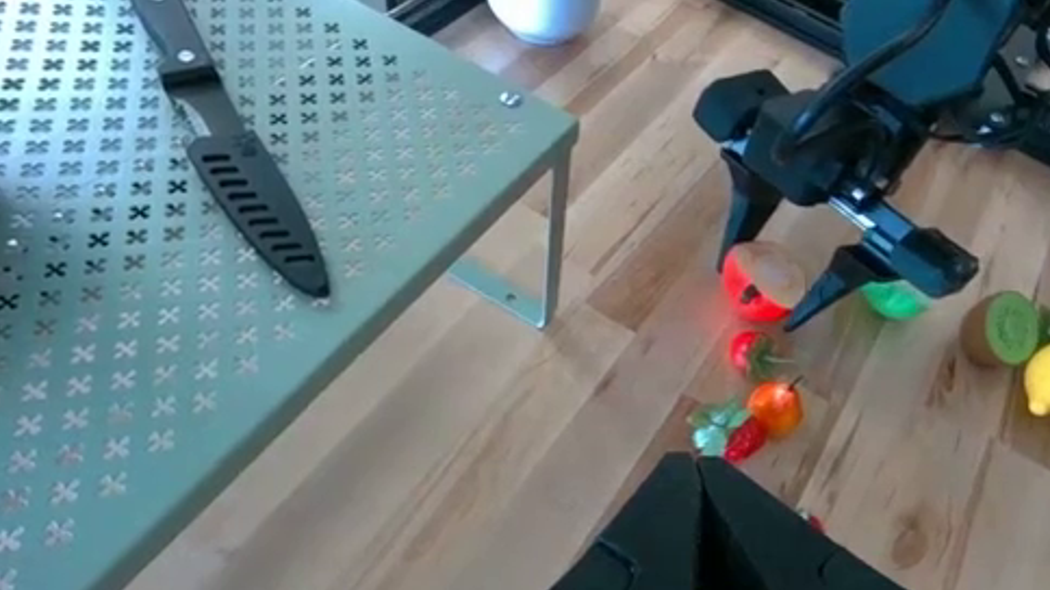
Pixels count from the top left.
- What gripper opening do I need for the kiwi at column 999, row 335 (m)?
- 0.047 m
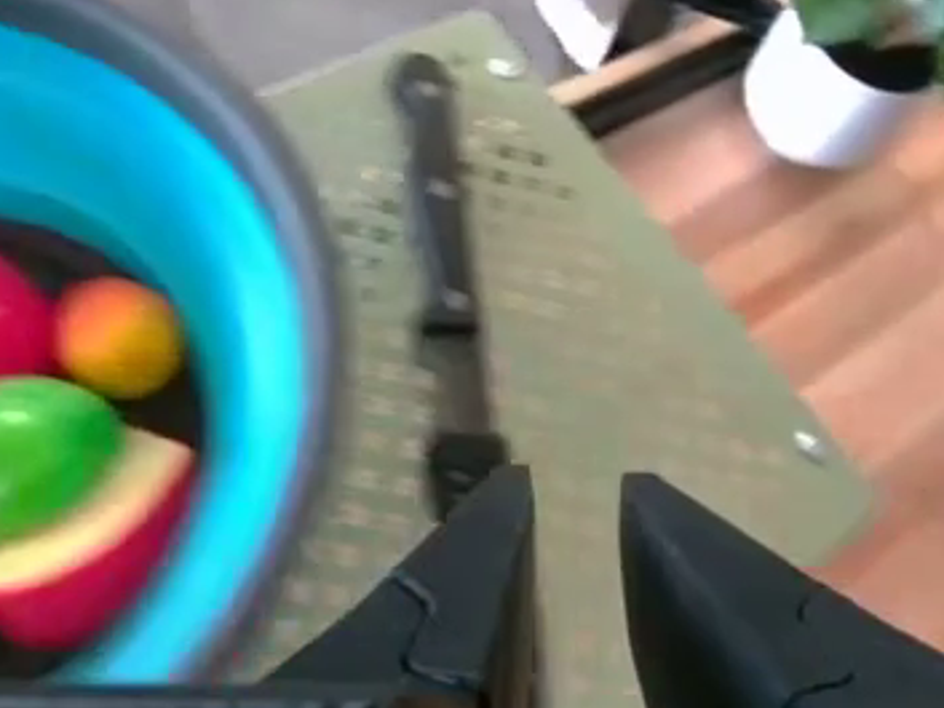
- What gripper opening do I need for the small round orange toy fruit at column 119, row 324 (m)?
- 0.030 m
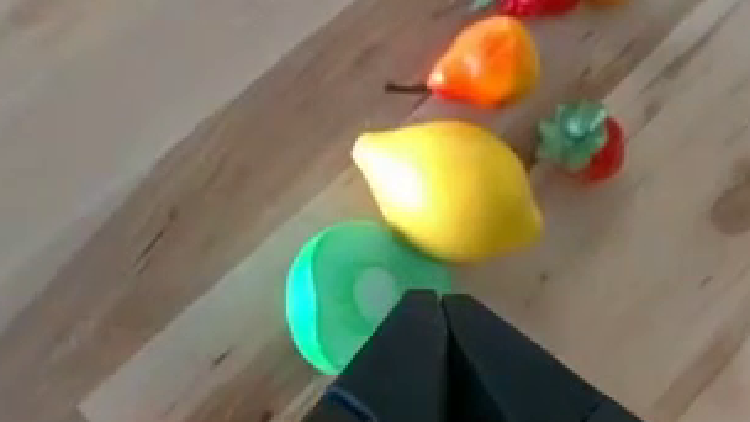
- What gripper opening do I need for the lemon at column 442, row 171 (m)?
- 0.046 m
